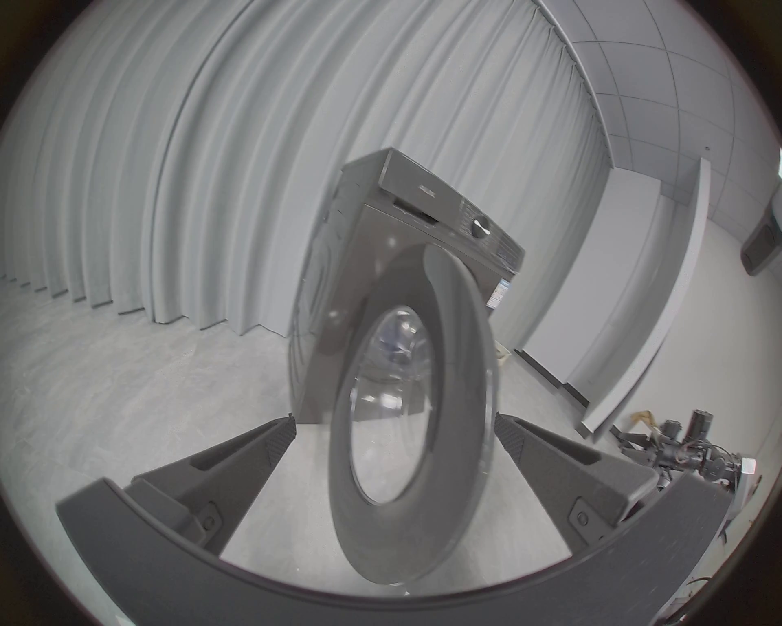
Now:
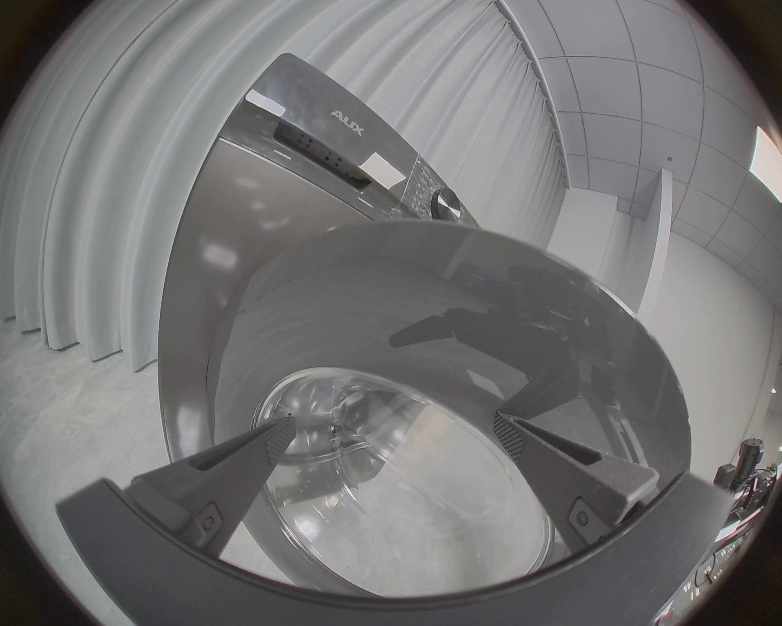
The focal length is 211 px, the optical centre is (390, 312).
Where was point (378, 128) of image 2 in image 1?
[442, 190]
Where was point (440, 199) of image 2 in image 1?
[476, 222]
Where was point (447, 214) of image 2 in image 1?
[480, 232]
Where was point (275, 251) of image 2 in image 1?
[392, 259]
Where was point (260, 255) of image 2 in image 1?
[385, 261]
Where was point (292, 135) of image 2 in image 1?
[401, 202]
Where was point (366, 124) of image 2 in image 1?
[436, 190]
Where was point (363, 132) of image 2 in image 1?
[435, 195]
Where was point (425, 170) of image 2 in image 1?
[467, 207]
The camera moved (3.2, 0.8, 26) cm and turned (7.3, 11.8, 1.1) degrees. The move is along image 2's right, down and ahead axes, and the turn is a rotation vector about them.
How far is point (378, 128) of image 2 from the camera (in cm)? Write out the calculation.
Match in image 1: (442, 190)
Lens distortion: too large to triangulate
Depth by eye: about 20.6 cm
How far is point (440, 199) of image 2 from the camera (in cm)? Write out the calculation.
Match in image 1: (476, 222)
Lens distortion: too large to triangulate
Depth by eye: about 28.8 cm
